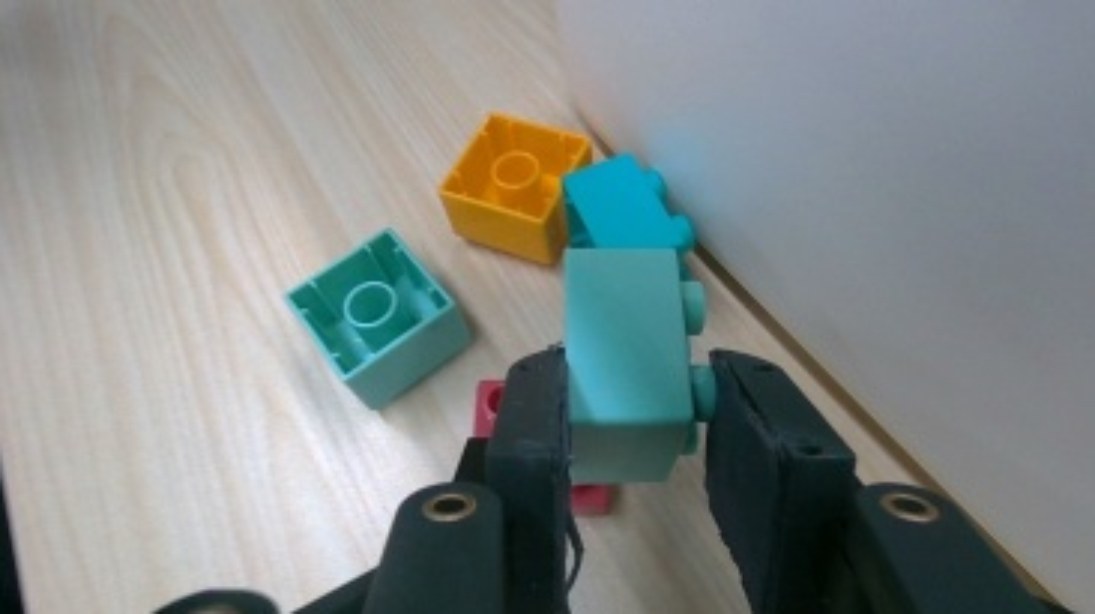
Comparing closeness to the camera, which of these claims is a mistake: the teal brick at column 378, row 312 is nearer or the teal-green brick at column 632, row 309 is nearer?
The teal brick is nearer
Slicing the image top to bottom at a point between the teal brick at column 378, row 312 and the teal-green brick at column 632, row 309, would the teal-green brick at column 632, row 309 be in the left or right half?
Right
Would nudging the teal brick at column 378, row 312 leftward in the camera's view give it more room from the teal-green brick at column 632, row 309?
Yes
